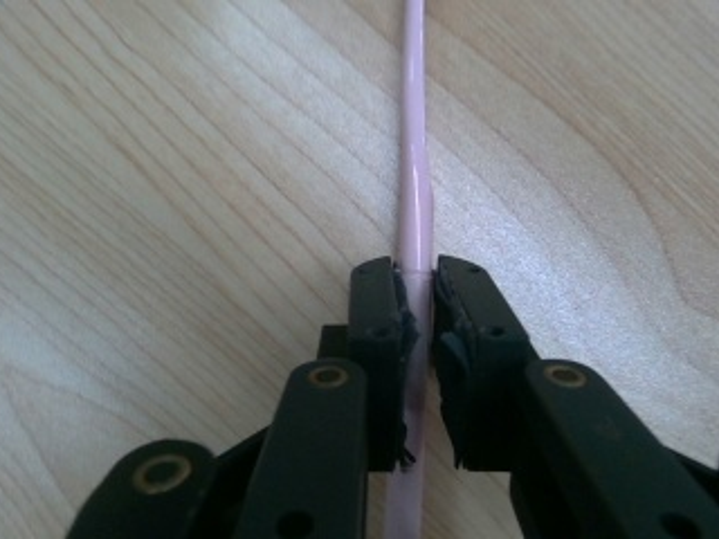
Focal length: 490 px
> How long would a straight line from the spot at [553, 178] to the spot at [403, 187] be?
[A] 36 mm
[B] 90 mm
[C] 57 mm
[A] 36 mm
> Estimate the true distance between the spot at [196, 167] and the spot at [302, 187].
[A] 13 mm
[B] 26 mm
[B] 26 mm
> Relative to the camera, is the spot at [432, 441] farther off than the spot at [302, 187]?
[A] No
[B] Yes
[A] No
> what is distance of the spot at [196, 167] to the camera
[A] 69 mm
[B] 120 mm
[B] 120 mm
